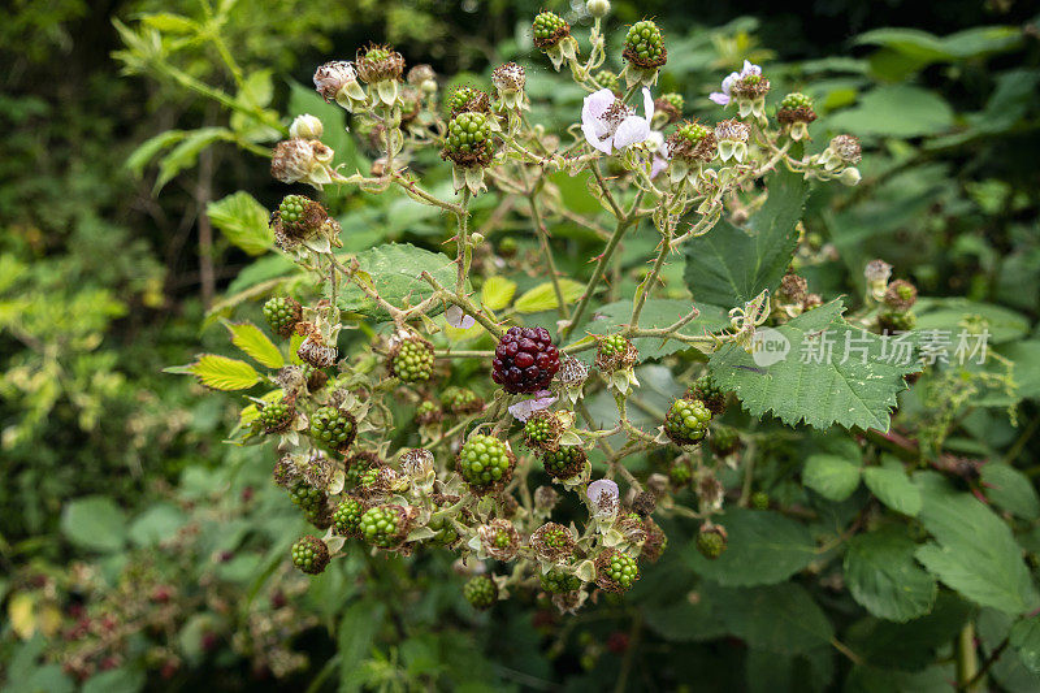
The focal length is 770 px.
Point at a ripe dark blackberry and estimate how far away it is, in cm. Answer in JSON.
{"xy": [525, 360], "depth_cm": 21.7}
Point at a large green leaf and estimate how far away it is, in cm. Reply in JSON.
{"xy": [815, 376], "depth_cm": 23.6}
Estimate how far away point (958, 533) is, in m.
0.31
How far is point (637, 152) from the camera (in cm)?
23.8
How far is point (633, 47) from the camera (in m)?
0.24
